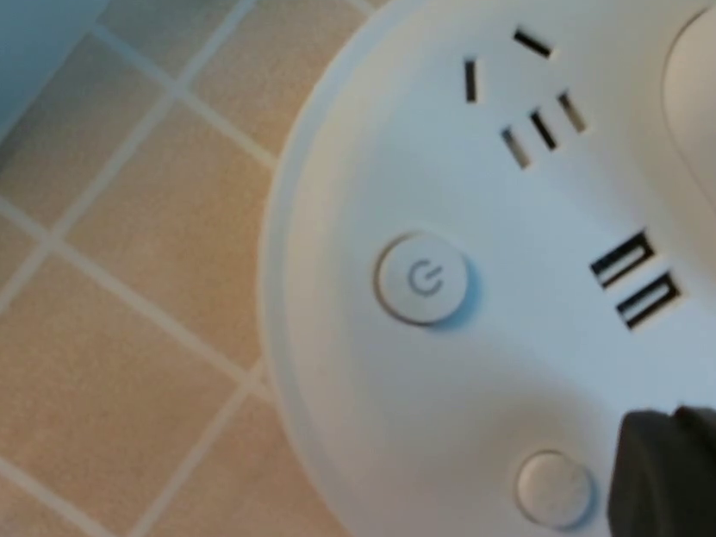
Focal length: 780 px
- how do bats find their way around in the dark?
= many of them make high-pitched calls and listen for the echoes.
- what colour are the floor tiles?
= tan or light brown
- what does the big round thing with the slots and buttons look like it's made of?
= smooth plastic
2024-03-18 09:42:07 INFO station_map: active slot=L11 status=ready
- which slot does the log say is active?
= L11
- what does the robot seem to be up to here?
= it looks like it's reaching over a round power outlet unit, maybe to press one of its buttons.
- How far away does the surface at 364,171 sit from the point where this was shot, in centimetres? No need to be exact. Just the number.
= 13
